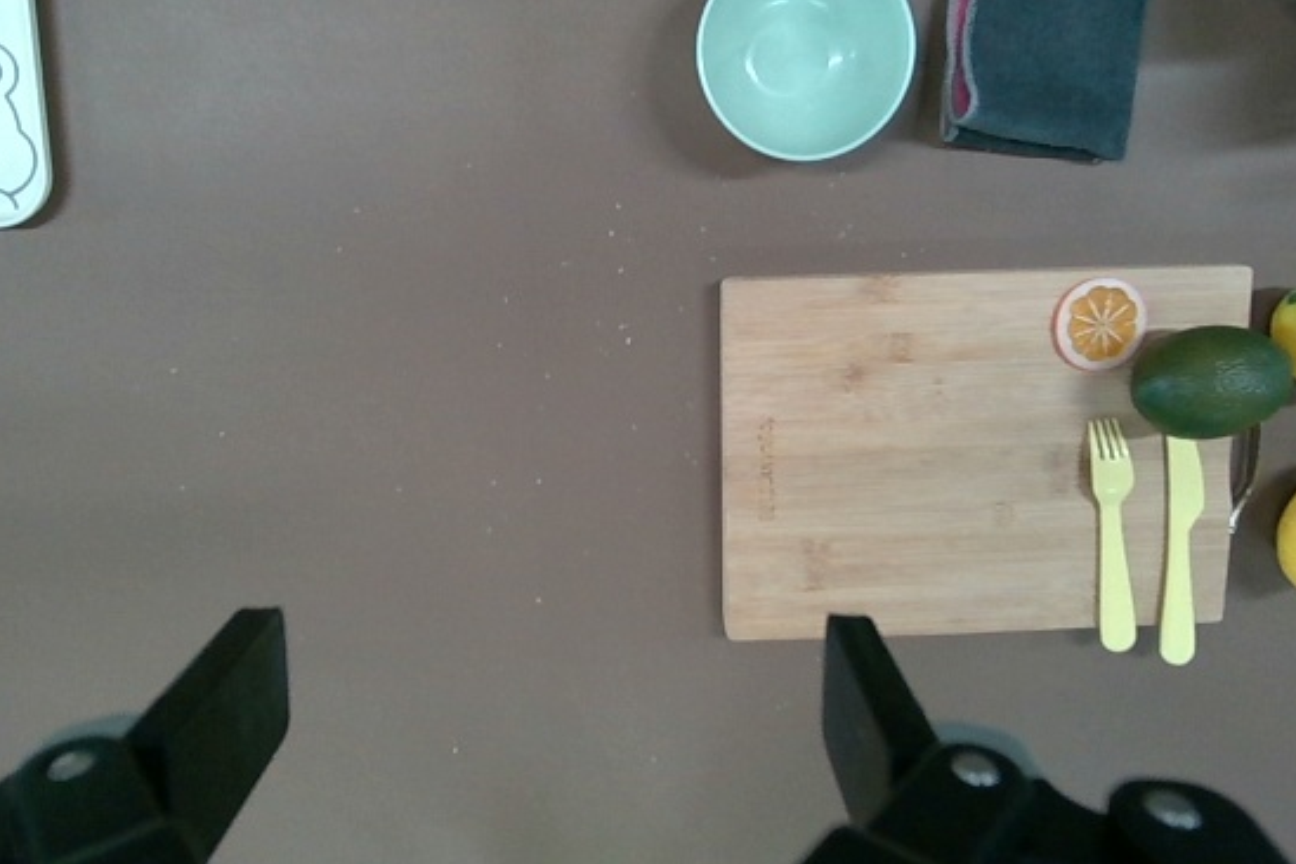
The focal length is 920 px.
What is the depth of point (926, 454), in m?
0.575
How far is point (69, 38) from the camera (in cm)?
54.6
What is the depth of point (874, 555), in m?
0.585
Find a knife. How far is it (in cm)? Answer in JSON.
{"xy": [1181, 548], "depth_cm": 58.2}
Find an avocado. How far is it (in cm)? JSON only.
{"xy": [1209, 383], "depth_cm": 51.1}
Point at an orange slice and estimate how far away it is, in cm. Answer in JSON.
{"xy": [1103, 324], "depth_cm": 55.8}
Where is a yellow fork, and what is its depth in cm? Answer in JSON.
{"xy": [1113, 525], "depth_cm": 57.9}
